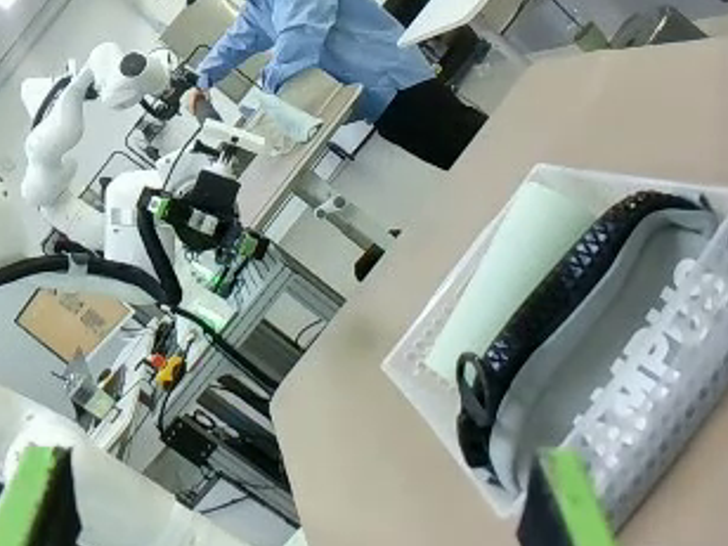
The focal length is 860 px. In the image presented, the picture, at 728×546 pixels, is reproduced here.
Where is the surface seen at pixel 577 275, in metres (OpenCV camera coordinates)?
(0.119, 0.003, 0.464)

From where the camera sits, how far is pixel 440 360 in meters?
0.701

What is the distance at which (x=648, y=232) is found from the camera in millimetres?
463

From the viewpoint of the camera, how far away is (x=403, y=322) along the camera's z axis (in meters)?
0.938

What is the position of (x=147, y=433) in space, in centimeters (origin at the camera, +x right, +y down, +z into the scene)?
(-57.8, 44.5, 224.3)

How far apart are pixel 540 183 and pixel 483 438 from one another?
0.301 m

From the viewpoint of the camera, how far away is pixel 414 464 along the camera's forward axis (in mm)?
711

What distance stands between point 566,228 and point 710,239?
24.5cm

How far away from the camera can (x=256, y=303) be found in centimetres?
244.0

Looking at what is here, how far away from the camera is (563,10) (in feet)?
10.175

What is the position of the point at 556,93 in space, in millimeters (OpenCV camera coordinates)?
(232, -209, 983)

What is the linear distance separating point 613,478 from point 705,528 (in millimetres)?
62

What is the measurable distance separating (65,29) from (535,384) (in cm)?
534.1

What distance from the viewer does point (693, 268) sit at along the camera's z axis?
0.428 metres

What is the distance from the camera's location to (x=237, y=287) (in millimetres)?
2647

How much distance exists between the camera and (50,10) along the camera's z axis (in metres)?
5.086

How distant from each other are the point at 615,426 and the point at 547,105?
2.019ft
